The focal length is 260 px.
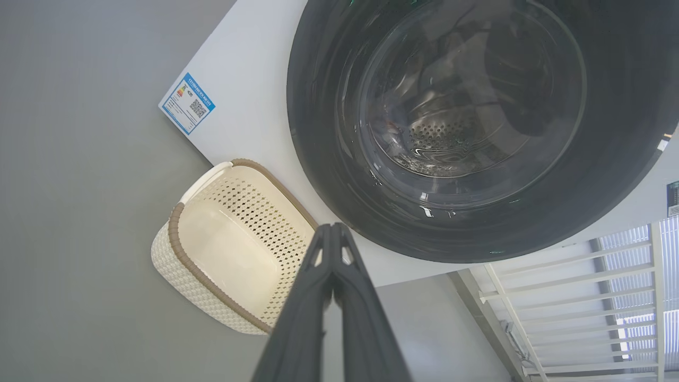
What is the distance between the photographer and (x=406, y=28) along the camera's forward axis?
0.313m

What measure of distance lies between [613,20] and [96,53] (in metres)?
0.724

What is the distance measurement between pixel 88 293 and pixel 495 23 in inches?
23.67

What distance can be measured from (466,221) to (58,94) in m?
0.644

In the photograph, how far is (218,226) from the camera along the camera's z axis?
0.499m

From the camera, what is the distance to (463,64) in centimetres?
33.8

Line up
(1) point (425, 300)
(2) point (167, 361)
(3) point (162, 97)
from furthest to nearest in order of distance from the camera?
(1) point (425, 300) > (3) point (162, 97) > (2) point (167, 361)

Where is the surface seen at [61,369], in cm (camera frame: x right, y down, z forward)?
(-30.8, 20.4, 26.6)

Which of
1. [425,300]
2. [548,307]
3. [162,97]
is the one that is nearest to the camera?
[162,97]

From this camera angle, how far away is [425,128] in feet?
1.321

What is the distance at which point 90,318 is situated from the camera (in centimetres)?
30.6

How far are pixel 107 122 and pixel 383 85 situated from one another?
44.4cm

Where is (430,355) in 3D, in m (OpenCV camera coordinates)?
(0.356, 0.646, 0.976)

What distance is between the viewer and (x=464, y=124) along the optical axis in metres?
0.384

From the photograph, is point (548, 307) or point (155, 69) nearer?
point (155, 69)

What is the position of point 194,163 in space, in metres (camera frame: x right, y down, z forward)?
(-0.281, -0.046, 0.508)

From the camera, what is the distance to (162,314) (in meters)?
0.368

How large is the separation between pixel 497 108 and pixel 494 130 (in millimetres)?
33

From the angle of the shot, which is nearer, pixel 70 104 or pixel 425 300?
pixel 70 104

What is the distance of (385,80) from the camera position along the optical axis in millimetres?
363

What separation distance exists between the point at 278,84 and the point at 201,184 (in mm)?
180

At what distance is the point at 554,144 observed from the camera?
0.328 metres
